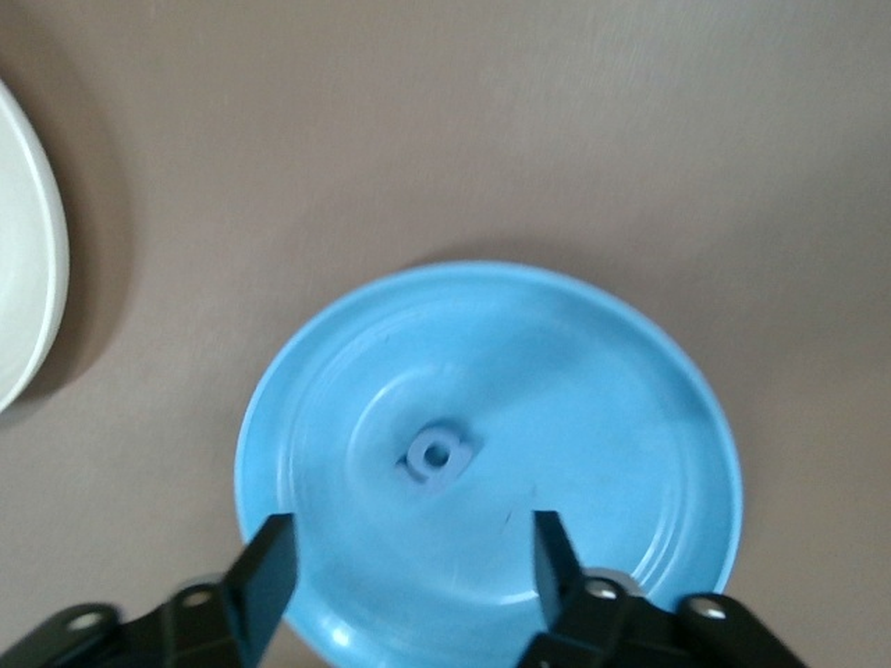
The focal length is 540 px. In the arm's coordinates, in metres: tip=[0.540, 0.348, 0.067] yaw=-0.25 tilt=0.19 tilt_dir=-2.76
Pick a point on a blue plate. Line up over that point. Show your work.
Blue plate: pixel (462, 397)
Spot straight below the gripper: (442, 448)
Offset right in the picture ≈ 0.008 m
Offset up in the picture ≈ 0.022 m
Picture right, in the arm's axes = (cos(yaw), sin(yaw)) = (cos(-0.25), sin(-0.25)) = (0.969, -0.247)
Picture up, in the arm's axes = (-sin(yaw), cos(yaw)) = (0.247, 0.969)
Move = offset right × picture right + offset up × picture up = 0.008 × (0.969, -0.247) + 0.022 × (0.247, 0.969) = (0.013, 0.019) m
New position = tip + move = (0.540, 0.348) + (0.013, 0.019) = (0.553, 0.367) m
Distance to move = √(0.013² + 0.019²) = 0.023 m
Lined up before the move (within 0.02 m)? 0.023 ≥ 0.02, so no
